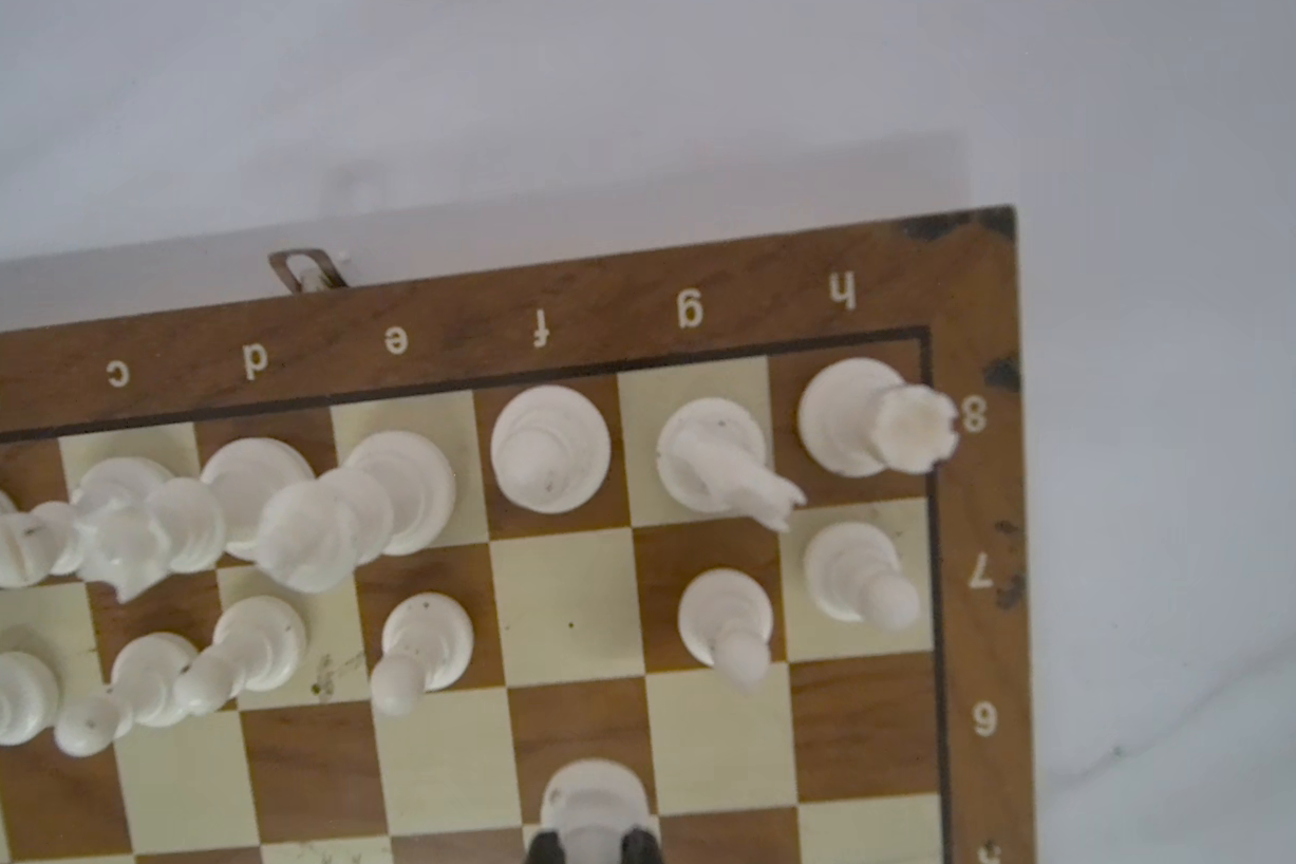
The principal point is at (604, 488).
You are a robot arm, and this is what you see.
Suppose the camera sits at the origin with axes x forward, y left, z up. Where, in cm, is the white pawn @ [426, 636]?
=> [11.8, 2.7, -2.6]
